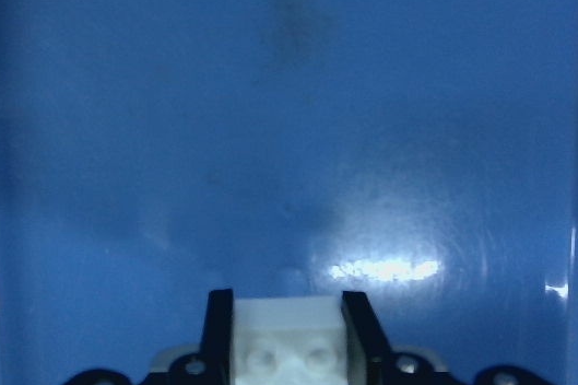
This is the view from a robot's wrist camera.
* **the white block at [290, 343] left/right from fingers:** Left: 2 mm.
